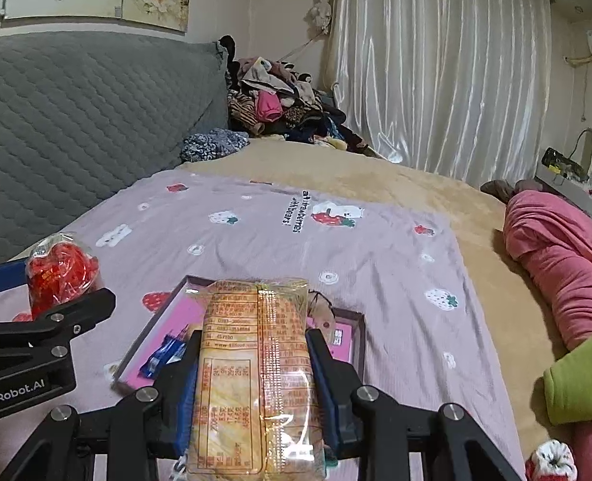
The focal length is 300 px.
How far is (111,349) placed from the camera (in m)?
0.348

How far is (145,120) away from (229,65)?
101.7 centimetres

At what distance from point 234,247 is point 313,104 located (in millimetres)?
1656

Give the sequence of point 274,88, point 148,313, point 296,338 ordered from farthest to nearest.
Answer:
point 274,88 > point 148,313 > point 296,338

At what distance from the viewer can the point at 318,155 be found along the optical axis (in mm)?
1416

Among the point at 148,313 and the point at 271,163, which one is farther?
the point at 271,163

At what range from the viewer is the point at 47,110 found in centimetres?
53.2

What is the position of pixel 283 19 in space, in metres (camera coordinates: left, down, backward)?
(0.033, -2.012, -2.127)

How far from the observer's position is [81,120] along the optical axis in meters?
0.663

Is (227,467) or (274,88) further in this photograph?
(274,88)

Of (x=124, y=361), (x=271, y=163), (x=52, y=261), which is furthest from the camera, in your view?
(x=271, y=163)

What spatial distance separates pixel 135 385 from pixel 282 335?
0.330 metres

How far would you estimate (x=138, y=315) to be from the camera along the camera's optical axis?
41.6 centimetres

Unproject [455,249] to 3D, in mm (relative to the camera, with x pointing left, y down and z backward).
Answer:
(-436, 17, -718)

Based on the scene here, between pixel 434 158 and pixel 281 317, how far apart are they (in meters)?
2.708

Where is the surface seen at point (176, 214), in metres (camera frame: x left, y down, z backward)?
(0.297, -0.068, -0.696)

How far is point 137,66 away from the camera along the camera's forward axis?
0.867 m

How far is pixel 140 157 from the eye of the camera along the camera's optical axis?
0.967 m

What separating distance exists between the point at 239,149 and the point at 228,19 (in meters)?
1.421

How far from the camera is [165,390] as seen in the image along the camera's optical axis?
71 mm

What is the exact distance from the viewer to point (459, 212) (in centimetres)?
102.3

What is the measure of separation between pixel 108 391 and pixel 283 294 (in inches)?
13.53

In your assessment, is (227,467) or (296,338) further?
(296,338)
